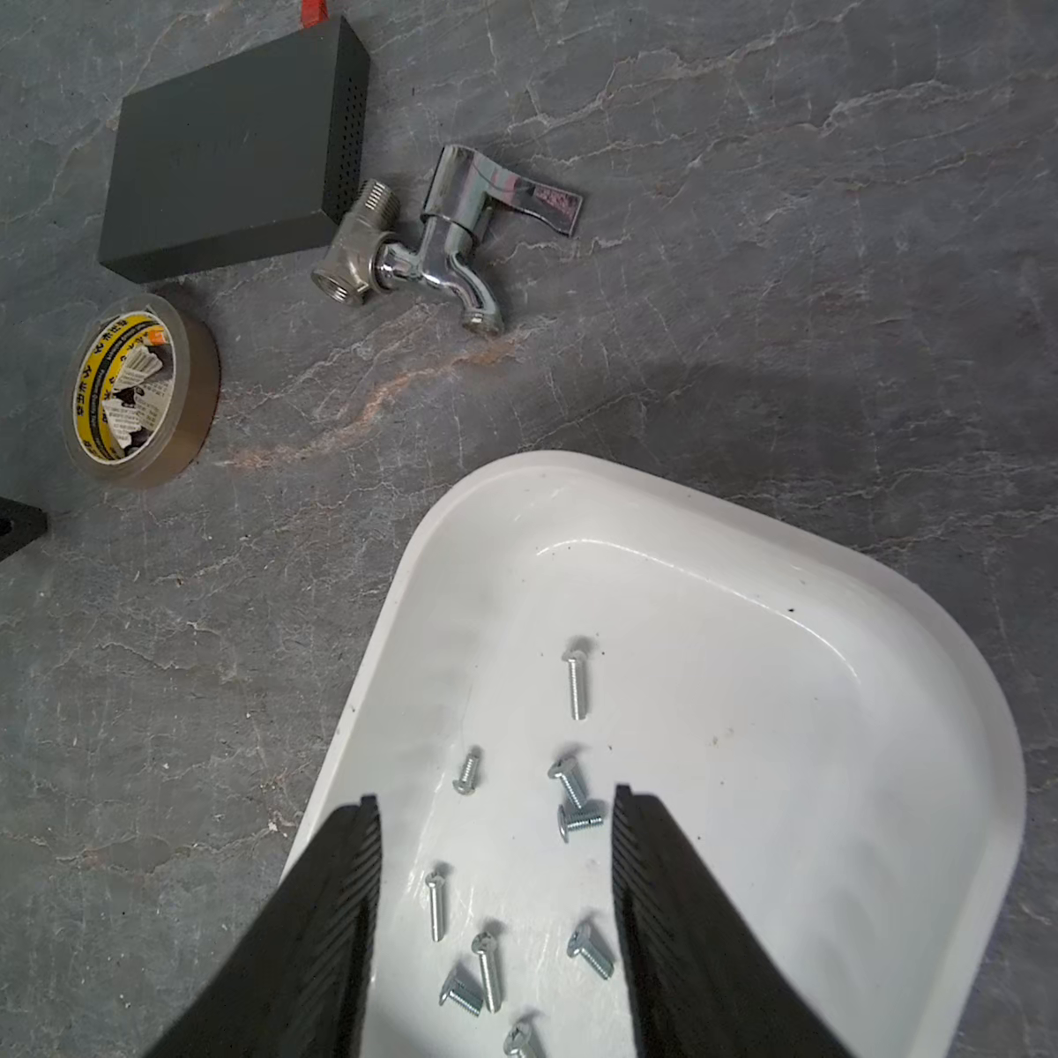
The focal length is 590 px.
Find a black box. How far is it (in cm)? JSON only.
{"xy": [234, 178], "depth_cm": 31.2}
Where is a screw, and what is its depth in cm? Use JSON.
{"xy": [481, 942], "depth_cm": 22.1}
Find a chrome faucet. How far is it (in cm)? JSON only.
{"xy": [369, 262], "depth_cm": 26.8}
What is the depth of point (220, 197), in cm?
31.3
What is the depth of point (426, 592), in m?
0.196
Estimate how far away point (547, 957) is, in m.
0.215
